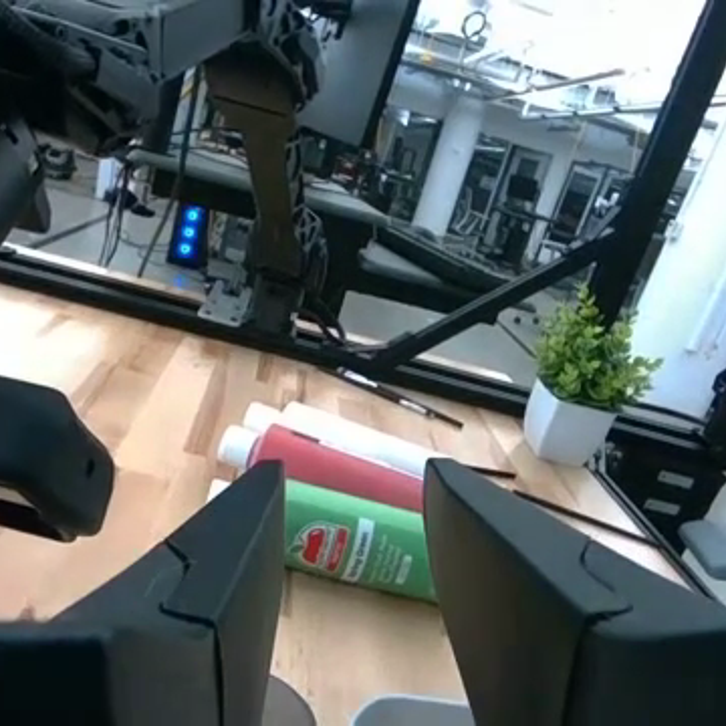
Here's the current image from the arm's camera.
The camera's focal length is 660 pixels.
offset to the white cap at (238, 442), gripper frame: 2.1 inches left / 5.9 inches down / 12.5 inches forward
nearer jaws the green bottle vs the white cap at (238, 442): green bottle
